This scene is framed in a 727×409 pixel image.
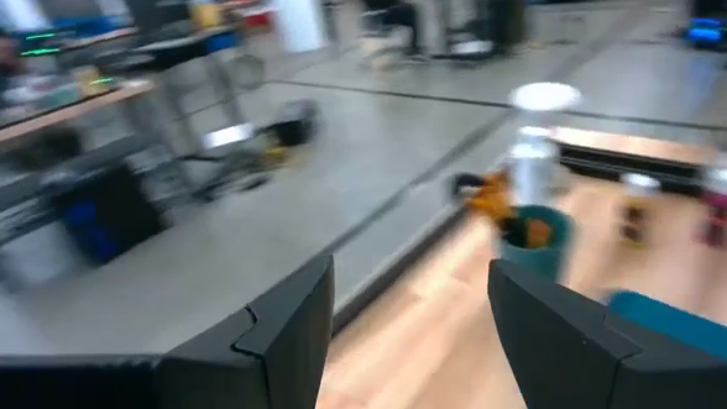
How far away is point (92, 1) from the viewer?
344.8 centimetres

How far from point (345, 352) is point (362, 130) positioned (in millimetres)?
2947

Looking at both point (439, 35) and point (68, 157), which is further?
point (439, 35)

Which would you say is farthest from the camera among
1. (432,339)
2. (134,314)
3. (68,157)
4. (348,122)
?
(348,122)

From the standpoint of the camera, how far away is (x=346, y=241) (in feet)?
6.939

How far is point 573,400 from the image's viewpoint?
0.224 ft

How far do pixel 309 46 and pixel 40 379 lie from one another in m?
6.212

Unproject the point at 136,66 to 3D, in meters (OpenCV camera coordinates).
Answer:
(-1.535, -0.938, 2.732)

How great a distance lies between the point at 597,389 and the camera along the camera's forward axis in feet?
0.202

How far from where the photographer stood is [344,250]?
6.745 feet

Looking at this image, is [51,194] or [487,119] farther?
[487,119]

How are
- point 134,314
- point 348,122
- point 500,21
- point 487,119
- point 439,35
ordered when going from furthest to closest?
point 439,35, point 500,21, point 348,122, point 487,119, point 134,314

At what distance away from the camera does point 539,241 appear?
1.538 ft

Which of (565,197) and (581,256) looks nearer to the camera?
(581,256)

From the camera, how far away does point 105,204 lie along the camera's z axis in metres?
2.317

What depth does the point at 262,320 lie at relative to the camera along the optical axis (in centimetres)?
7.1

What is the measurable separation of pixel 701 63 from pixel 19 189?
4.792 m

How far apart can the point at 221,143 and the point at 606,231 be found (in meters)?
3.167

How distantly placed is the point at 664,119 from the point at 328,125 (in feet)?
8.225

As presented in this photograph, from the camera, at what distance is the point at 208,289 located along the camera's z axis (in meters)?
2.018

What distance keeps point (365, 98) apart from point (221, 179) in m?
1.715

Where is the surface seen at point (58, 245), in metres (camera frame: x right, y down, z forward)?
(-2.029, 0.272, 2.702)

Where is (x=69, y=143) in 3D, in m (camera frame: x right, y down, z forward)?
(-1.725, -0.356, 2.381)
